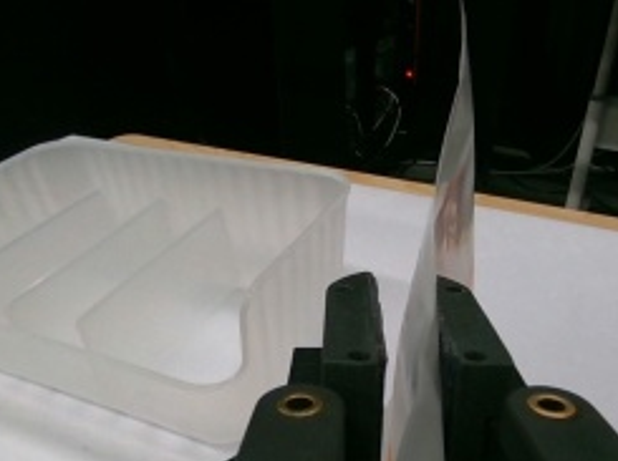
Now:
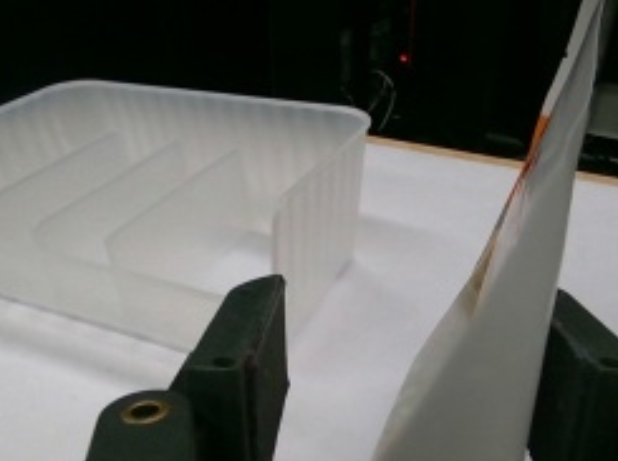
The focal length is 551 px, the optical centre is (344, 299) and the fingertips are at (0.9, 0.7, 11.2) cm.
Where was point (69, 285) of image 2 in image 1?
[46, 360]
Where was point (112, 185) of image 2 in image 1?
[91, 253]
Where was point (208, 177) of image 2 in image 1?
[189, 241]
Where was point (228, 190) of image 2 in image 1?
[213, 247]
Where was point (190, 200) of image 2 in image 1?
[170, 267]
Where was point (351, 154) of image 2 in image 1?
[333, 218]
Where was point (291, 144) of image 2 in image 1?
[274, 205]
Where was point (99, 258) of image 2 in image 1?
[73, 339]
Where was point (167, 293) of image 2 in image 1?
[141, 377]
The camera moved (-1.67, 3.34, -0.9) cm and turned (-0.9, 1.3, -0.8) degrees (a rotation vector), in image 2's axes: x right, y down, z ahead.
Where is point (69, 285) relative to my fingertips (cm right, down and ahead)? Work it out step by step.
Match in image 1: (46, 360)
Lens distortion: small
With the camera's turn undone = (46, 360) rotated by (0.9, -1.3, 0.8) degrees = (29, 348)
Disparity in y = 348 - 285 = 63 px
Pixels from centre = 348 - 299 = 49 px
Depth = (focal length × move down - pixels from centre × move ahead) / disparity = (551 × 3.34 - 49 × (-0.9)) / 63 = (1840.34 - (-44.1)) / 63 = 1884.44 / 63 = 29.9 cm
Right of the camera = (x - centre x) × depth / focal length = (69 - 344) × 29.9 / 551 = -14.9 cm
Down from the camera = (y - centre y) × depth / focal length = (285 - 299) × 29.9 / 551 = -0.8 cm
Offset = (right, down, depth) - fingertips = (-14.9, -0.8, 29.9) - (0.9, 0.7, 11.2) = (-15.8, -1.5, 18.7) cm
If I closed now, would that point be between the fingertips? no
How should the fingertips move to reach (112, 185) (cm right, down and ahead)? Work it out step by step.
Match in image 1: (91, 253)
Lens distortion: small
With the camera's turn undone = (91, 253) rotated by (0.9, -1.3, 0.8) degrees = (76, 240)
Disparity in y = 240 - 185 = 55 px
Pixels from centre = 240 - 299 = -59 px
Depth = (focal length × move down - pixels from centre × move ahead) / disparity = (551 × 3.34 - (-59) × (-0.9)) / 55 = (1840.34 - 53.1) / 55 = 1787.24 / 55 = 32.5 cm
Right of the camera = (x - centre x) × depth / focal length = (112 - 344) × 32.5 / 551 = -13.7 cm
Down from the camera = (y - centre y) × depth / focal length = (185 - 299) × 32.5 / 551 = -6.7 cm
Offset = (right, down, depth) - fingertips = (-13.7, -6.7, 32.5) - (0.9, 0.7, 11.2) = (-14.6, -7.4, 21.3) cm
If I closed now, would that point be between the fingertips? no
